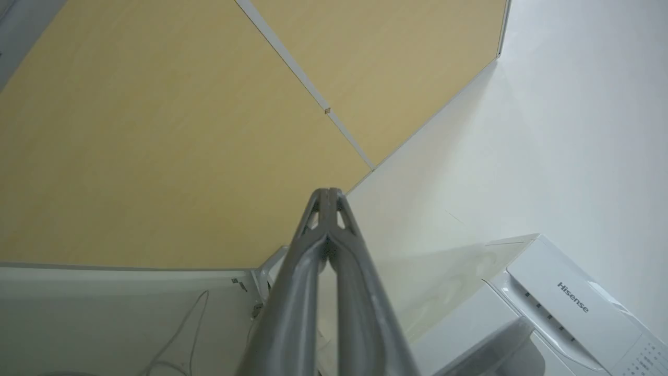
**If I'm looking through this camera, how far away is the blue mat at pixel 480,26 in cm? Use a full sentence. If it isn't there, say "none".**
none

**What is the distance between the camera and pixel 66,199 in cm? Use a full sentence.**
The range from the camera to pixel 66,199 is 46.8cm.

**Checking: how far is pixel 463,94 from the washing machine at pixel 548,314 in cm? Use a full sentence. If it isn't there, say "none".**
In the real scene, pixel 463,94 and the washing machine at pixel 548,314 are separated by 93.3cm, point to point.

